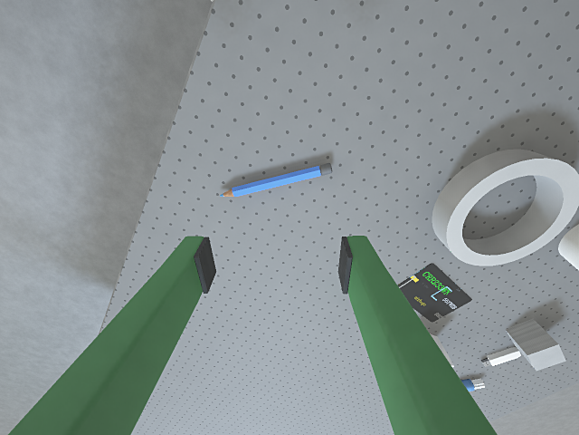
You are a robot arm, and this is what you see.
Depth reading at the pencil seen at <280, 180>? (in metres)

0.20 meters.

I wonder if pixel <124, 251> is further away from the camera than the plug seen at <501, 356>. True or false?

True.

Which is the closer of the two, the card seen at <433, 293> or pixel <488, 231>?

Pixel <488, 231>.

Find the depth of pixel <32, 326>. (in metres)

1.53 meters.

